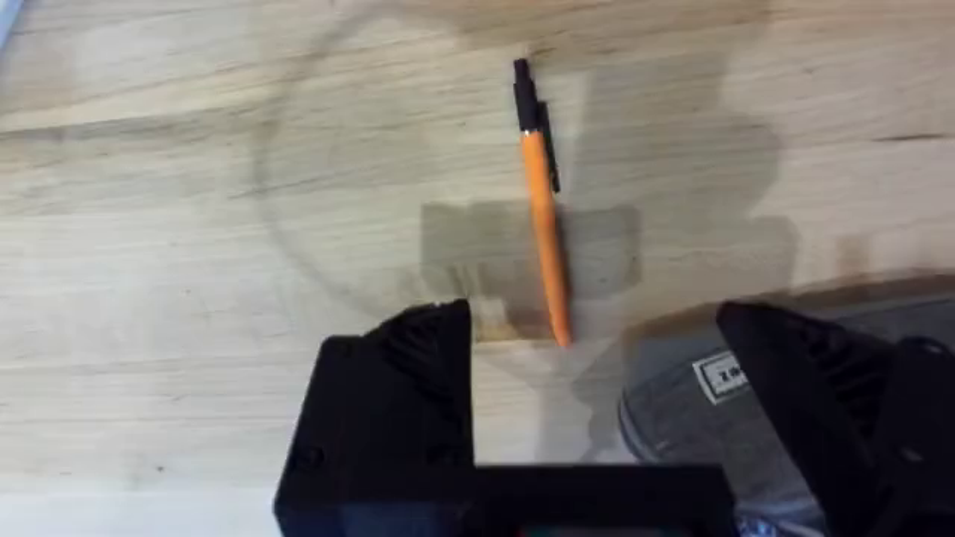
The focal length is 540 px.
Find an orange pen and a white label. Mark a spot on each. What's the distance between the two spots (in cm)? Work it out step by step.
Orange pen: pixel (531, 109), depth: about 25.5 cm
White label: pixel (721, 375), depth: about 24.6 cm
Offset across the image: about 14.9 cm
Depth offset = 25.5 - 24.6 = 0.9 cm
Straight-line distance = sqrt(offset across the image^2 + depth offset^2) = sqrt(14.9^2 + 0.9^2) = 14.9 cm
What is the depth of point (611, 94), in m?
0.257
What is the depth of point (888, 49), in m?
0.241
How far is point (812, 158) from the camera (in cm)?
25.7
